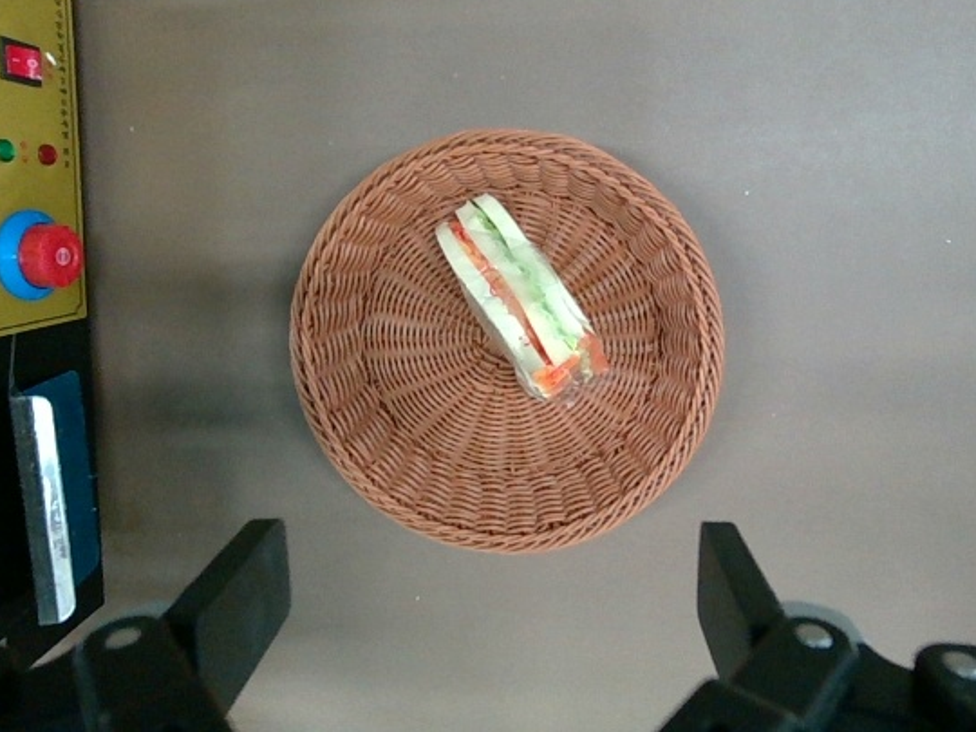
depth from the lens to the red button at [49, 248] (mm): 452
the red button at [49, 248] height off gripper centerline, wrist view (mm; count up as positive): +42
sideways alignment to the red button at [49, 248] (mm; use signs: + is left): +312
